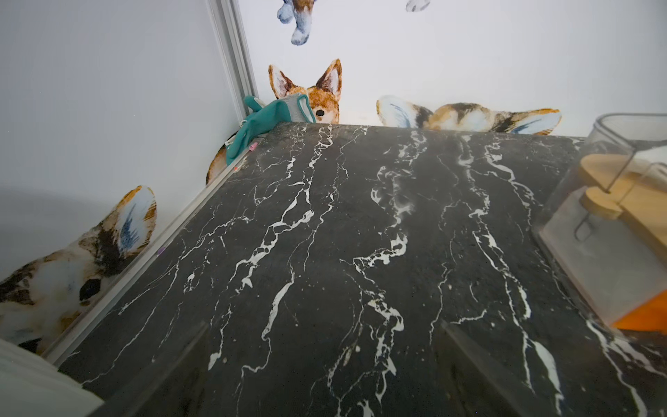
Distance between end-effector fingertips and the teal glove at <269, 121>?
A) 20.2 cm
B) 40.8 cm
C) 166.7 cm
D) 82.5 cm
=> B
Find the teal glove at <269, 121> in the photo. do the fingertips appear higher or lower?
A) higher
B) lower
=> B
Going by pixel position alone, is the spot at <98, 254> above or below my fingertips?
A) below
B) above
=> B
